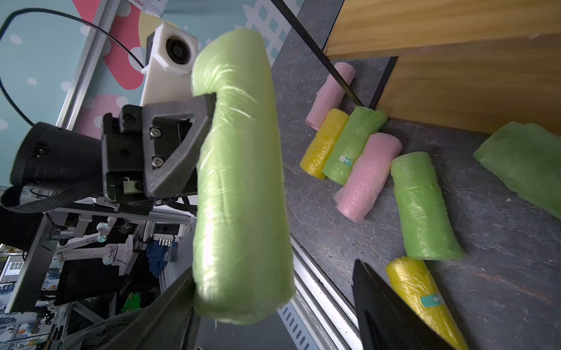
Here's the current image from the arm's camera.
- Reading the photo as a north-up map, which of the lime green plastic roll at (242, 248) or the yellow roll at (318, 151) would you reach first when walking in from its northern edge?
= the yellow roll
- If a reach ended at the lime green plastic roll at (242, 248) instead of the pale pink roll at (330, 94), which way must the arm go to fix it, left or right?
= right
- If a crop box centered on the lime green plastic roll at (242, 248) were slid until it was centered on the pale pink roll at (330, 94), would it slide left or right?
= right
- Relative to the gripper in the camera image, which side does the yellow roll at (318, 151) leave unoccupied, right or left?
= left
